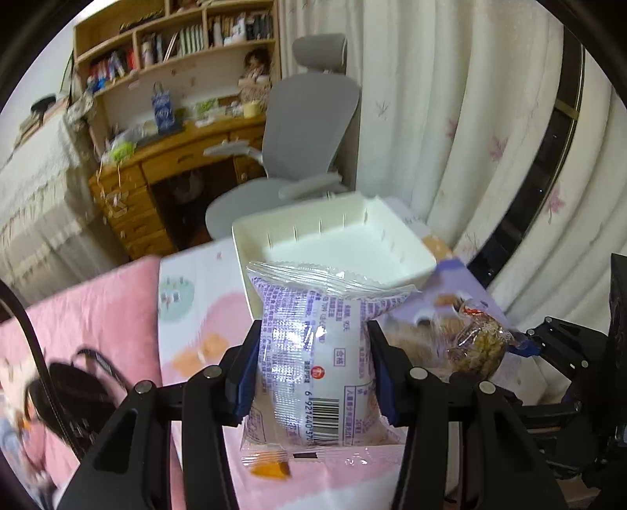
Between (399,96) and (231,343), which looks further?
(399,96)

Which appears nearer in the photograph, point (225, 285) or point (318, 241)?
point (225, 285)

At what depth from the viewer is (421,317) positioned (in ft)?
1.353

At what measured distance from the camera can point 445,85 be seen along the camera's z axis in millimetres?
342

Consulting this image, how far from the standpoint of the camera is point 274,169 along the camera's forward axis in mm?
1053

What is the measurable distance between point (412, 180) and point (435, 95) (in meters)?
0.262

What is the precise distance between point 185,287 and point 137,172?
939 mm

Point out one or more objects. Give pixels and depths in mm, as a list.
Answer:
- white bin [333,251]: 523 mm
- purple-and-white snack packet [314,354]: 90 mm

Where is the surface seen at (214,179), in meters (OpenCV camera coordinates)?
(-0.689, -0.613, 1.533)

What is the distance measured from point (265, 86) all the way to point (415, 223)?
1.328 m

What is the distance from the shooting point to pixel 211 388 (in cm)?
6.7

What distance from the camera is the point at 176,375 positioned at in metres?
0.343

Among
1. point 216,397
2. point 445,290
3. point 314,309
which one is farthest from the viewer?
point 445,290

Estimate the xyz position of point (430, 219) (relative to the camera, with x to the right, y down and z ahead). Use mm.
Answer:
(308, -122, 565)

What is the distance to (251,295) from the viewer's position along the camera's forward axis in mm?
345

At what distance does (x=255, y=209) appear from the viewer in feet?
3.115

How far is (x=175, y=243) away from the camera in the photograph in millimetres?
1378

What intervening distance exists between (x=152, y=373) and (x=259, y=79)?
161.3cm
